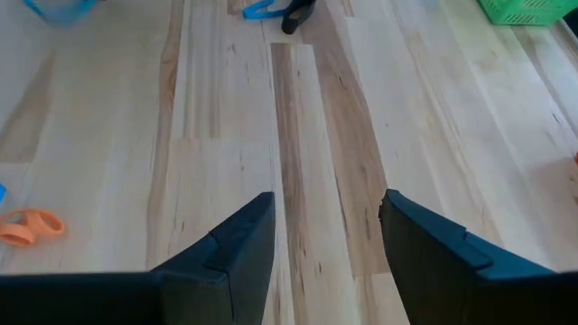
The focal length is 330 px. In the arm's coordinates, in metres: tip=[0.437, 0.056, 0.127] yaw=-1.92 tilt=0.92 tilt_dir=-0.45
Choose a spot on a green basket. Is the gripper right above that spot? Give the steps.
Green basket: at (516, 5)
Where the gripper would land: (290, 276)
Error right in the image ≈ 0.256 m
Error up in the image ≈ 0.301 m
Image right, in the arm's axes = (cos(yaw), sin(yaw)) = (cos(-1.92), sin(-1.92)) = (-0.342, -0.940)
Image up, in the arm's axes = (-sin(yaw), cos(yaw)) = (0.940, -0.342)
Move = error right × image right + error up × image up = 0.256 × (-0.342, -0.940) + 0.301 × (0.940, -0.342) = (0.195, -0.344) m
Target = tip + move = (0.437, 0.056) + (0.195, -0.344) = (0.632, -0.288) m
Length of the move = √(0.195² + (-0.344)²) = 0.395 m
Lined up (within 0.02 m)? 0.395 ≥ 0.02, so no
